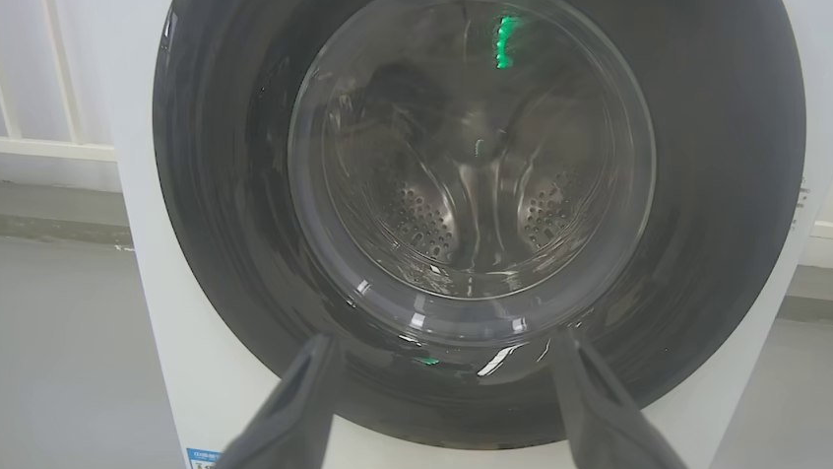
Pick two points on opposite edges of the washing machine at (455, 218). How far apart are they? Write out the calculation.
Real size ≈ 59.2 cm
Edges: (130, 218), (809, 218)
Size in the image = 809 − 130 = 679 px
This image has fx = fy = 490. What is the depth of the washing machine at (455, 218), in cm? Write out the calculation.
Depth = focal length × real size / size in the image = 490 × 59.2 / 679 = 42.7 cm
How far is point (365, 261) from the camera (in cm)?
46.1
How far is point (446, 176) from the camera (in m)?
0.436
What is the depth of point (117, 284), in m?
1.141
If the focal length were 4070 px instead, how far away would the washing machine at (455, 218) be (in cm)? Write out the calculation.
Depth = focal length × real size / size in the image = 4070 × 59.2 / 679 = 354.9 cm
